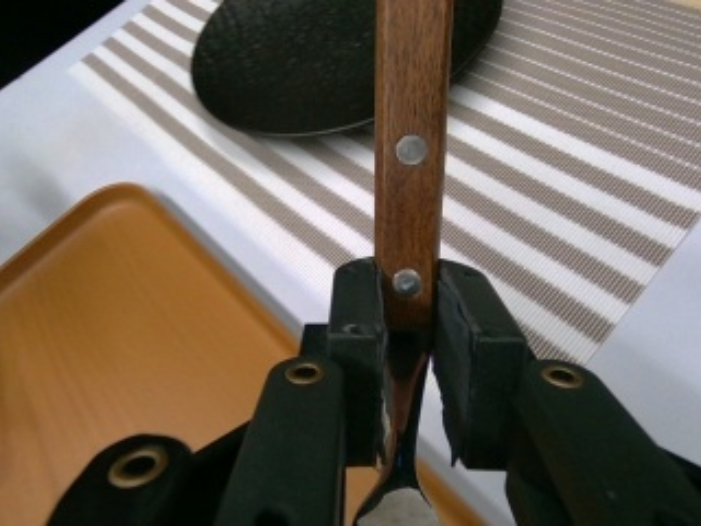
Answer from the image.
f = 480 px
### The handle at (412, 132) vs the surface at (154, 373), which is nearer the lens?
It looks like the handle at (412, 132) is nearer.

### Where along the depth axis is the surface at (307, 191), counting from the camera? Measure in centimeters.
Maybe 27.4 centimeters.

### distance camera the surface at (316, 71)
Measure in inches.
The depth is 12.3 inches.

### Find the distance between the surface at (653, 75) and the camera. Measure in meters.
I'd estimate 0.254 meters.

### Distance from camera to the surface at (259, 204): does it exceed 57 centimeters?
no

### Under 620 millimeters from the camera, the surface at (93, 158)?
yes

